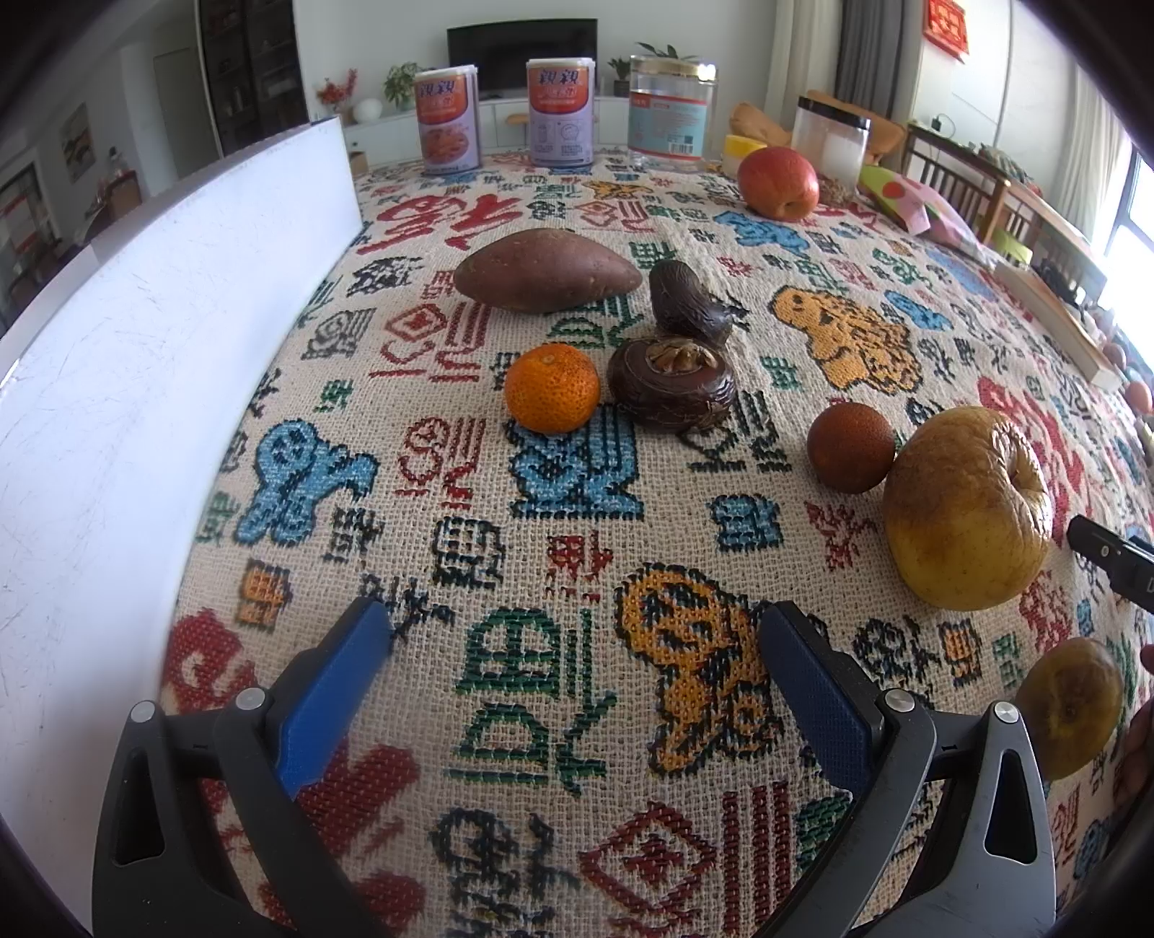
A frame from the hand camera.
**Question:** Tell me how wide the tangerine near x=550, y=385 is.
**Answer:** 31 mm.

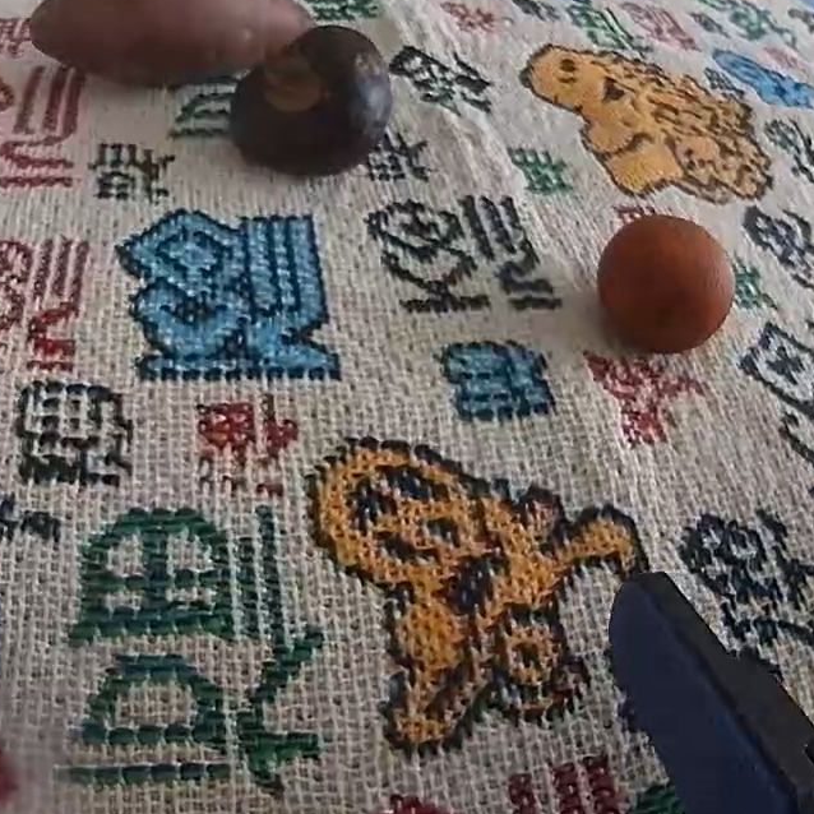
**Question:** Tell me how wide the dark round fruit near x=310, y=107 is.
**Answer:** 41 mm.

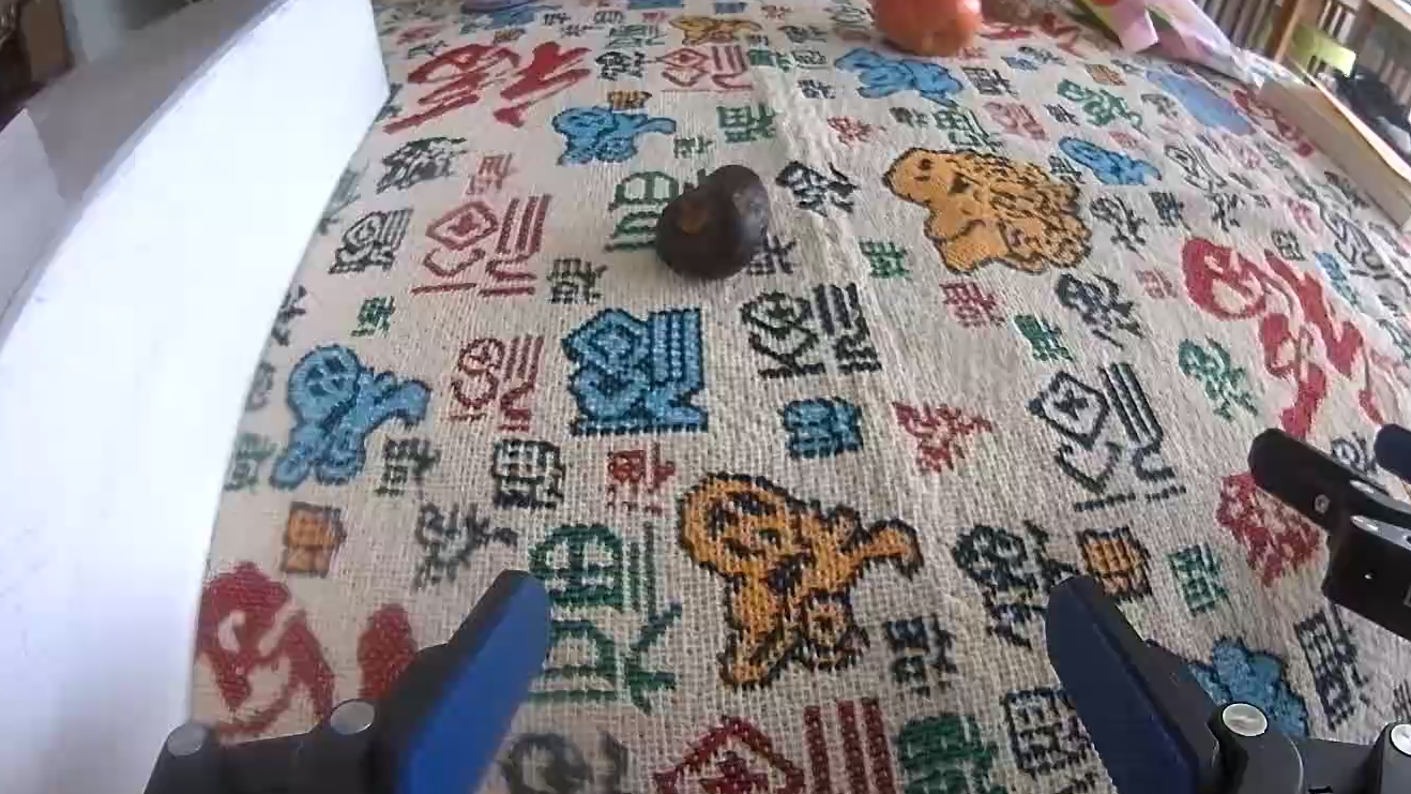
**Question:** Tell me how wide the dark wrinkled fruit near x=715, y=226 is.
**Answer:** 41 mm.

